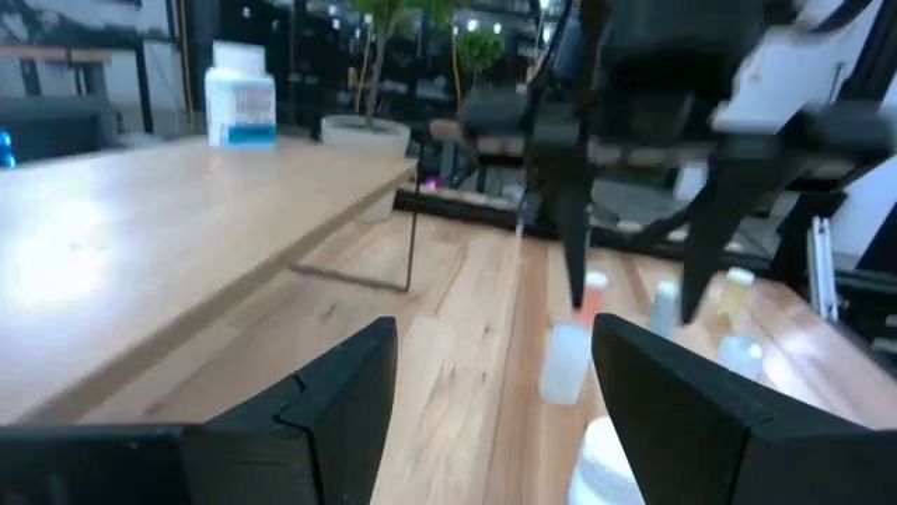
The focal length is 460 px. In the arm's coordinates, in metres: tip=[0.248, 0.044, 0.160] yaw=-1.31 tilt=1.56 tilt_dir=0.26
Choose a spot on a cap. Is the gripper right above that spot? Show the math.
Cap: pixel (238, 56)
Where the gripper would land: below the image
Error right in the image ≈ -0.192 m
Error up in the image ≈ 0.301 m
Image right, in the arm's axes = (cos(yaw), sin(yaw)) = (cos(-1.31), sin(-1.31)) = (0.258, -0.966)
Image up, in the arm's axes = (-sin(yaw), cos(yaw)) = (0.966, 0.258)
Move = error right · image right + error up · image up = -0.192 · (0.258, -0.966) + 0.301 · (0.966, 0.258) = (0.241, 0.263) m
Goal = tip + move = (0.248, 0.044) + (0.241, 0.263) = (0.489, 0.307) m
Length of the move = √(0.241² + 0.263²) = 0.357 m
Lined up (within 0.02 m)? 0.357 ≥ 0.02, so no
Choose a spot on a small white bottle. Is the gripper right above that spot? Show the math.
Small white bottle: pixel (241, 97)
Where the gripper would land: below the image
Error right in the image ≈ -0.189 m
Error up in the image ≈ 0.299 m
Image right, in the arm's axes = (cos(yaw), sin(yaw)) = (cos(-1.31), sin(-1.31)) = (0.258, -0.966)
Image up, in the arm's axes = (-sin(yaw), cos(yaw)) = (0.966, 0.258)
Move = error right · image right + error up · image up = -0.189 · (0.258, -0.966) + 0.299 · (0.966, 0.258) = (0.240, 0.260) m
Goal = tip + move = (0.248, 0.044) + (0.240, 0.260) = (0.488, 0.304) m
Length of the move = √(0.240² + 0.260²) = 0.354 m
Lined up (within 0.02 m)? 0.354 ≥ 0.02, so no
